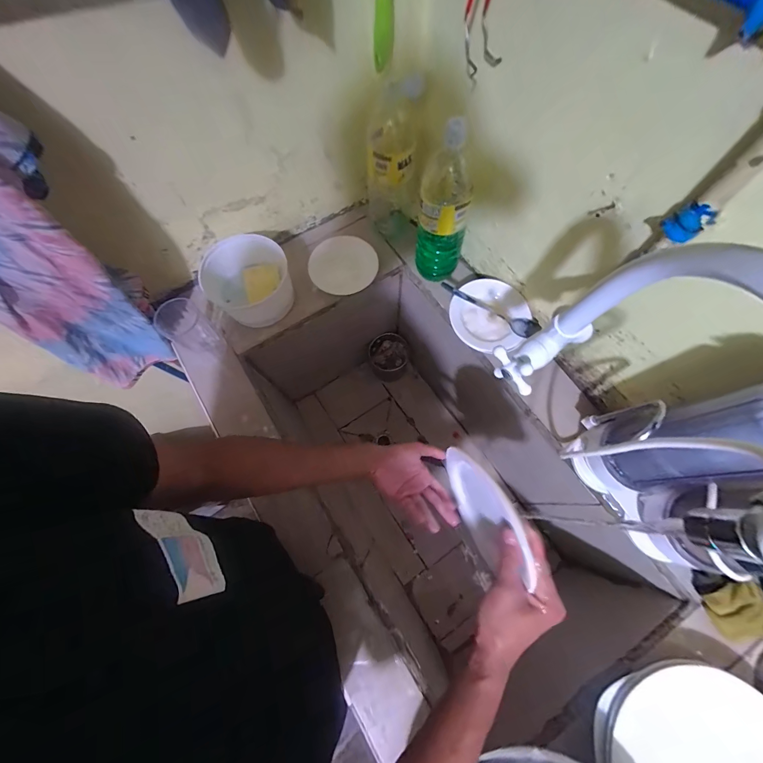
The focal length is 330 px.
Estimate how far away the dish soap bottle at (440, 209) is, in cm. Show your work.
Endpoints: (450, 117), (439, 281)
Physical span ~ 29.2 cm
Apparent span = sqrt((450 - 439)**2 + (281 - 117)**2) = 164 px
Depth = focal length * physical span / apparent span = 330 * 29.2 / 164 = 58.8 cm
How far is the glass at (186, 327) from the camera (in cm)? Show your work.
Endpoints: (166, 301), (219, 356)
Physical span ~ 14.4 cm
Apparent span = sqrt((219 - 166)**2 + (356 - 301)**2) = 76 px
Depth = focal length * physical span / apparent span = 330 * 14.4 / 76 = 62.5 cm
